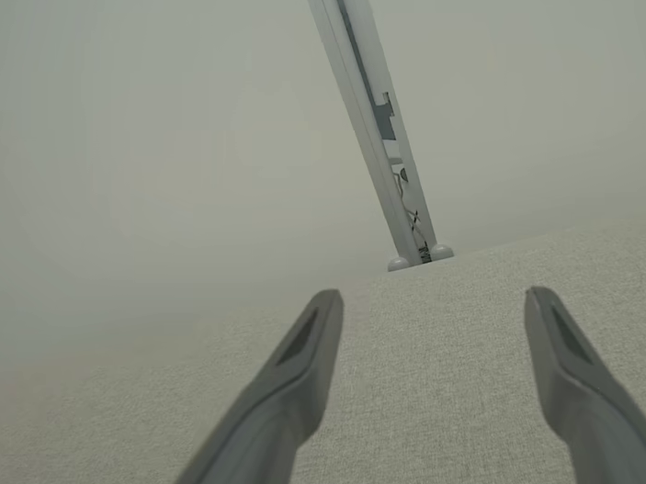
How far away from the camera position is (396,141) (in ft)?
2.291

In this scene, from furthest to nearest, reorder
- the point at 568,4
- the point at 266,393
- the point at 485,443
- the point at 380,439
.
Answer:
the point at 568,4, the point at 380,439, the point at 485,443, the point at 266,393

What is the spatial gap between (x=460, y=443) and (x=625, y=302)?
16.3 cm

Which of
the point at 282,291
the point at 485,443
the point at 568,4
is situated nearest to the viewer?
the point at 485,443

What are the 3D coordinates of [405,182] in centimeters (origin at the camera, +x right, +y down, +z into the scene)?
(13.1, -9.6, 72.6)

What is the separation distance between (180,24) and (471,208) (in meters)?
0.490

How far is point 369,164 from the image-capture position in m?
0.716

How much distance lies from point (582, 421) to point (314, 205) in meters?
0.698

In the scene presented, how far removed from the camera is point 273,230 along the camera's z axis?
0.787 meters

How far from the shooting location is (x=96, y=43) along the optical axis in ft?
2.320

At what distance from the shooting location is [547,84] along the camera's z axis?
0.611 meters

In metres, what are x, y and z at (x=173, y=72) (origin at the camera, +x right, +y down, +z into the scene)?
(-0.204, -0.237, 0.707)

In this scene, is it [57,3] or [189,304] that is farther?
[189,304]

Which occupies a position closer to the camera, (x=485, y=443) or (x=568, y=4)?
(x=485, y=443)

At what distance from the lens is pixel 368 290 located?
0.454m

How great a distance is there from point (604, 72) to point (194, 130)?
605 millimetres

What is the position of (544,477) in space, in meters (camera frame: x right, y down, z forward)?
(0.107, 0.117, 0.201)

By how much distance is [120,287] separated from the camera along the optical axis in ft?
2.894

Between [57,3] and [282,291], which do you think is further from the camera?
[282,291]

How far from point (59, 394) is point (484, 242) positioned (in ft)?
1.952

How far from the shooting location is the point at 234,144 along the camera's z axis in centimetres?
73.6

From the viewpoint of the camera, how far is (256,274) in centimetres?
82.9

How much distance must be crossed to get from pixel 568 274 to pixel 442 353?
13.4 cm
